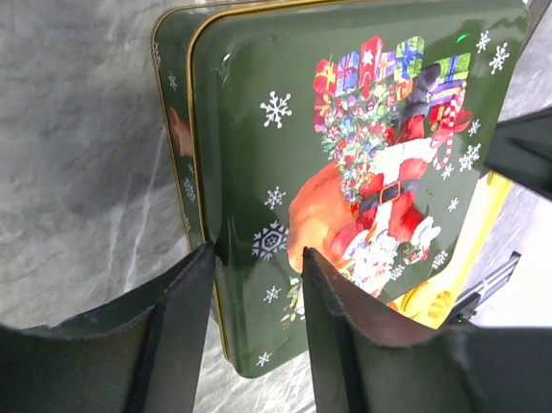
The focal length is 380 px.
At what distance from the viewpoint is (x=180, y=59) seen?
12.3cm

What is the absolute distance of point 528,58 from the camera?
0.377 meters

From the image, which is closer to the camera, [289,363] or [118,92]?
[118,92]

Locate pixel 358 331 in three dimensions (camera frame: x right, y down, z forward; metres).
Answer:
(0.015, 0.022, 0.067)

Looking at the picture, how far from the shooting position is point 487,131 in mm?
210

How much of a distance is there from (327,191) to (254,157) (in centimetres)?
4.1

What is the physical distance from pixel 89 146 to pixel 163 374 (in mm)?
101

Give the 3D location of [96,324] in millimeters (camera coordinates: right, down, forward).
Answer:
(-34, 23, 71)

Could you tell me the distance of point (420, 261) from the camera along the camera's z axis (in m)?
0.232

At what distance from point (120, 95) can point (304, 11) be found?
77 millimetres

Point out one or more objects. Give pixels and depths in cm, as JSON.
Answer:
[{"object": "green tin", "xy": [351, 120], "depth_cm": 14.5}]

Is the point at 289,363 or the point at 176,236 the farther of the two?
the point at 289,363

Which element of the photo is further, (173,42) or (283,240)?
(283,240)

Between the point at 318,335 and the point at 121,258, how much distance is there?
0.382 ft

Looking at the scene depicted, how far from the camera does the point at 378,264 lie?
20.3cm

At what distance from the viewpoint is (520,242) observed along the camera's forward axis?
29.74 inches

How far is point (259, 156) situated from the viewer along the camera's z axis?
0.416 feet

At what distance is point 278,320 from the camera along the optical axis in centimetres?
17.3
